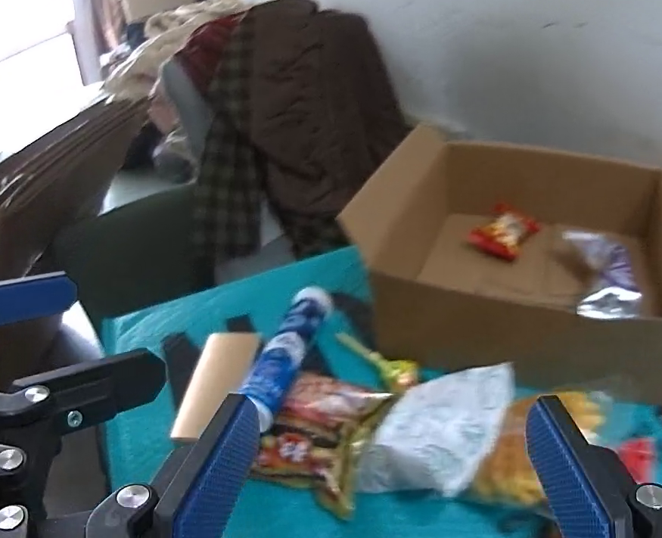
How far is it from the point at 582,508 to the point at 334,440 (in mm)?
214

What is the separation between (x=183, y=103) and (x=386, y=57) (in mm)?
602

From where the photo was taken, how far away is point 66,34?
281.2 centimetres

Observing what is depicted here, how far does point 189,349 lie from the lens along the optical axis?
0.385 meters

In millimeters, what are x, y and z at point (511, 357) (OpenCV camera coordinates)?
(120, 60, 294)

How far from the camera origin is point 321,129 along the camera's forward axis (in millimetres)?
888

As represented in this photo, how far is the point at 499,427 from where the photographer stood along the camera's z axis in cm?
22.5

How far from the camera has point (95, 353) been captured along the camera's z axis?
142.5 centimetres

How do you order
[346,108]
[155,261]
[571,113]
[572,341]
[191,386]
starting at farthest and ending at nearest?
[155,261] → [346,108] → [571,113] → [191,386] → [572,341]

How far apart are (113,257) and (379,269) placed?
2.893 feet

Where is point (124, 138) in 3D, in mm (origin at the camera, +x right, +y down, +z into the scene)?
(-565, -346, 1139)

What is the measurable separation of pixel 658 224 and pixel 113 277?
1.077m

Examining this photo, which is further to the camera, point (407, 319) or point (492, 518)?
point (407, 319)

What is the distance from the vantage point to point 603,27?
0.551 metres

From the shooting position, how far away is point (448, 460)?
0.686ft

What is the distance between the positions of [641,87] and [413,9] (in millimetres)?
611

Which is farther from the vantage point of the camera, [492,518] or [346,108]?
[346,108]

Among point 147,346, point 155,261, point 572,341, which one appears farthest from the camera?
point 155,261

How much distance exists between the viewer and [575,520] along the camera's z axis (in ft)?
0.233

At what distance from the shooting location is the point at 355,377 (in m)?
0.347

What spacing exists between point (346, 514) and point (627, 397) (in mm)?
210

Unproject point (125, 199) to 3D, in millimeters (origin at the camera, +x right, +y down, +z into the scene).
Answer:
(-718, -238, 1494)

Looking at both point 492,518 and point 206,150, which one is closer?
point 492,518
